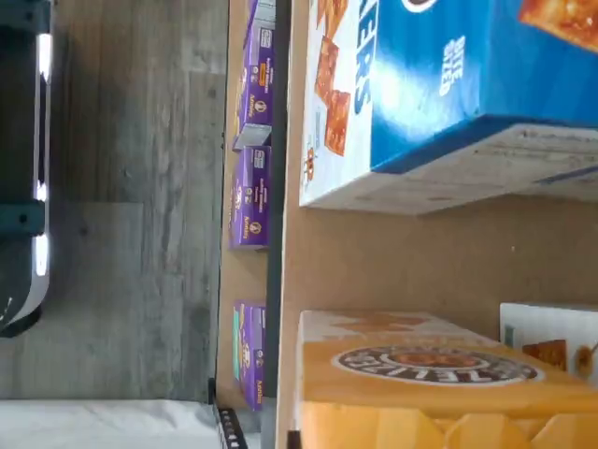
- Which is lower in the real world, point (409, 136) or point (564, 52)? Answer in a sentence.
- It's point (409, 136).
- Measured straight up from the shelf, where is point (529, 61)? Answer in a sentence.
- It's 0.213m up.
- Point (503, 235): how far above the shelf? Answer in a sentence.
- Its height is 0.000m.
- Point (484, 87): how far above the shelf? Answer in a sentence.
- It's 0.210m up.
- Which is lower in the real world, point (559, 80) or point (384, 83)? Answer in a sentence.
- Point (384, 83) is lower.
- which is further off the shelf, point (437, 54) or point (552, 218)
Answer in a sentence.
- Point (437, 54) is higher.
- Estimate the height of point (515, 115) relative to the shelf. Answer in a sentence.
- Its height is 0.212m.
